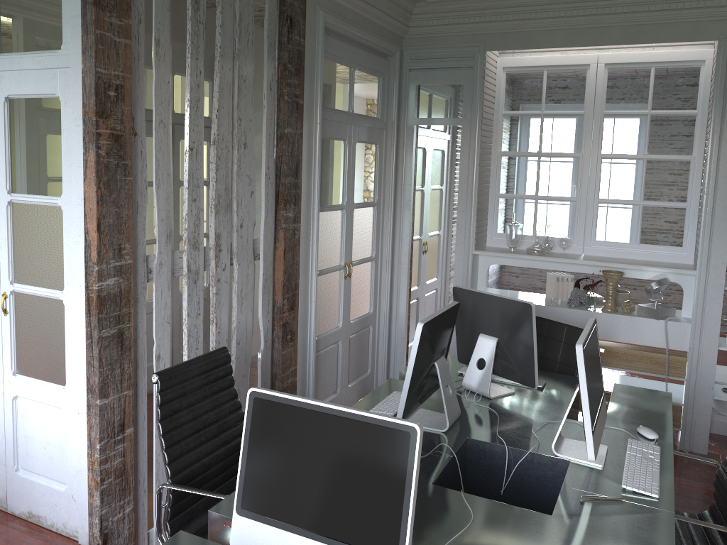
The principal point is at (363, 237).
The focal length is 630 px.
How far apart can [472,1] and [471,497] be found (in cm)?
345

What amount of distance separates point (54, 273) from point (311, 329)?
4.98ft

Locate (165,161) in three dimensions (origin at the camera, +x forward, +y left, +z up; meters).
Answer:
(2.69, 0.85, 0.33)

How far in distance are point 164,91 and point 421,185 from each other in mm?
3228

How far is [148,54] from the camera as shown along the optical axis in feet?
14.9

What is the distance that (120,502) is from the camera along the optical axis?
8.40ft

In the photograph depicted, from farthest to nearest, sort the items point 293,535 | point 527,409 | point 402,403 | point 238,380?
point 238,380 → point 527,409 → point 402,403 → point 293,535

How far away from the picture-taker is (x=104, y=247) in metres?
2.38

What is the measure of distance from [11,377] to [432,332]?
6.89 feet

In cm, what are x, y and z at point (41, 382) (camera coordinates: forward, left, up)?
(299, 153, -69)

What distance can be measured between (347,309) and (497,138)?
1.78 meters

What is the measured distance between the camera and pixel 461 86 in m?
4.68

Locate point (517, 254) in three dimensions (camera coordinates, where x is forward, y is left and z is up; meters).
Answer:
(4.56, -1.12, -0.12)

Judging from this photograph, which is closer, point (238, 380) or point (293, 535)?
point (293, 535)

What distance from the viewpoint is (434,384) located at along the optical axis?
8.90ft

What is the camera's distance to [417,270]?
5.66 metres

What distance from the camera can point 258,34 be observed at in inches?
219

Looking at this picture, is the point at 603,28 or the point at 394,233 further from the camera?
the point at 394,233

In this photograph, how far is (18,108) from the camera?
290 cm

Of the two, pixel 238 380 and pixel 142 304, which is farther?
pixel 238 380

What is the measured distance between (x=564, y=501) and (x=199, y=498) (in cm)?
134

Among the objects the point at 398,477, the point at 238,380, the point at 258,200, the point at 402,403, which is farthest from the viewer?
the point at 258,200

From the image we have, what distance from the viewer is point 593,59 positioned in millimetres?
4532
